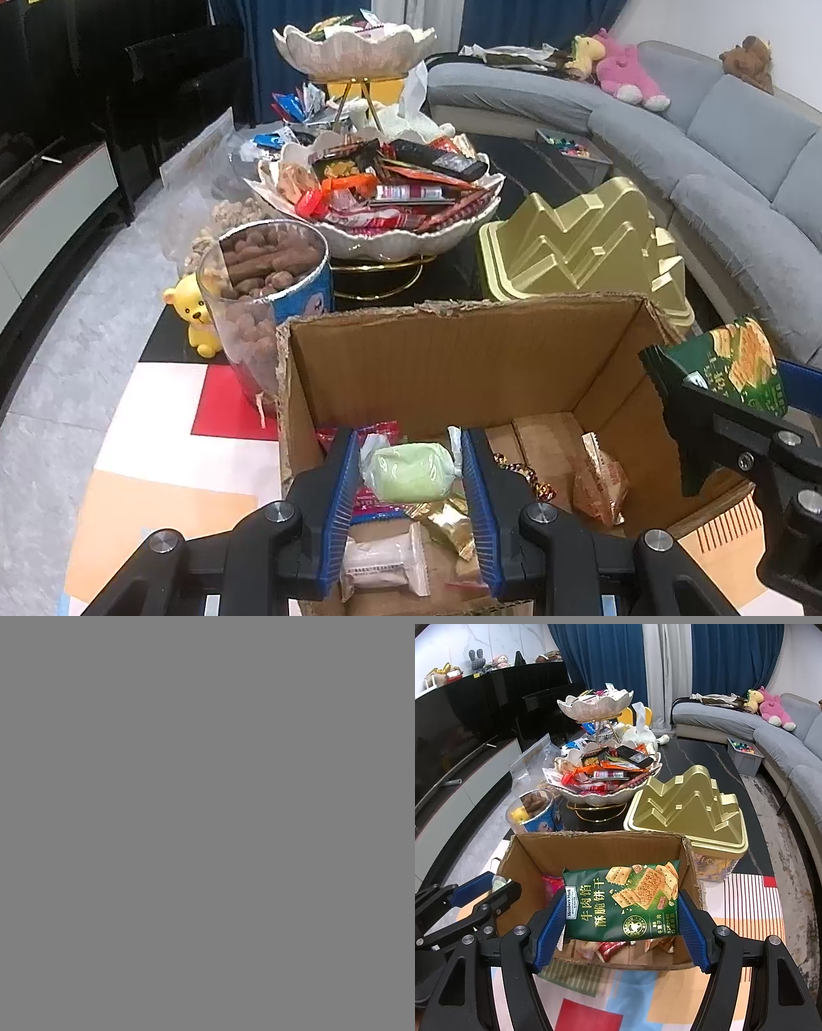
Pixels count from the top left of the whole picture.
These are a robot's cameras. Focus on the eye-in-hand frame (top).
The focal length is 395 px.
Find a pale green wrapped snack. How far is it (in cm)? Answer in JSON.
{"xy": [411, 472], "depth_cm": 11.3}
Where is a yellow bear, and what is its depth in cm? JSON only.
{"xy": [196, 314], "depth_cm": 33.0}
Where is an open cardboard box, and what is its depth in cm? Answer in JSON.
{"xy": [466, 345], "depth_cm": 23.1}
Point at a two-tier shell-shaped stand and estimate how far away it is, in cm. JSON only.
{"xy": [377, 206], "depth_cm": 36.5}
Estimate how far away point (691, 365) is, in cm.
10.4
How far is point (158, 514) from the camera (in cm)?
25.2
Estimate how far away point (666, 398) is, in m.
0.106
